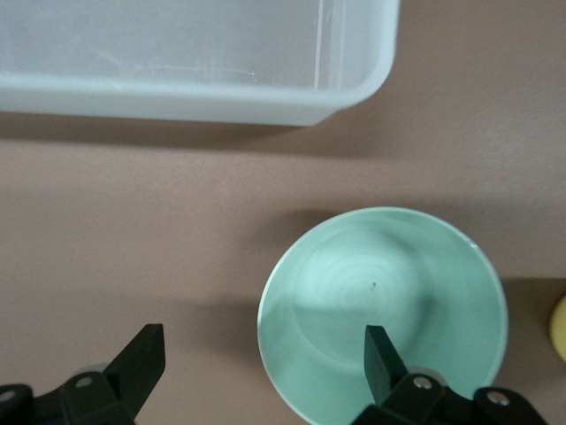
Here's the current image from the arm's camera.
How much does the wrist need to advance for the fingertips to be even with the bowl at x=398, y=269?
About 0.045 meters.
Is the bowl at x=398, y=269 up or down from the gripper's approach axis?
Up.
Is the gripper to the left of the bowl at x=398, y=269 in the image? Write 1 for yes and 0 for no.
1
